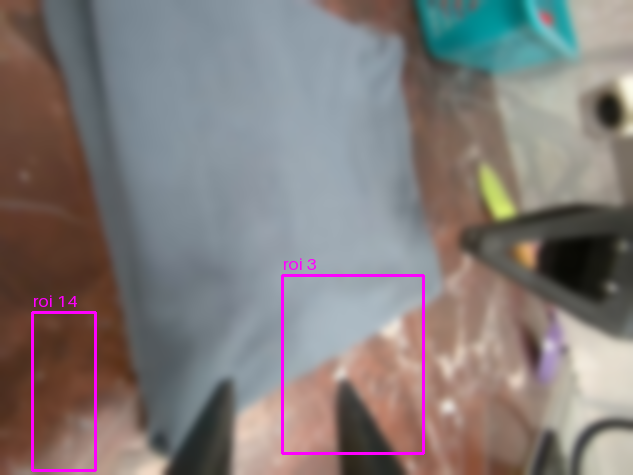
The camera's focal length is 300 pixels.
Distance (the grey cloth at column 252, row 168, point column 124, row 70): 6.5 cm.
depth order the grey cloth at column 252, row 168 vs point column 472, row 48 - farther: Point column 472, row 48.
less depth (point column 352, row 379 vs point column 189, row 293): Point column 189, row 293.
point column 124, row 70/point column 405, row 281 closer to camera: Point column 124, row 70.
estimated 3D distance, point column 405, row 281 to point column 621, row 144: 15.0 cm.
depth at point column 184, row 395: 12.2 cm.
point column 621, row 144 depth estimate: 20.1 cm.
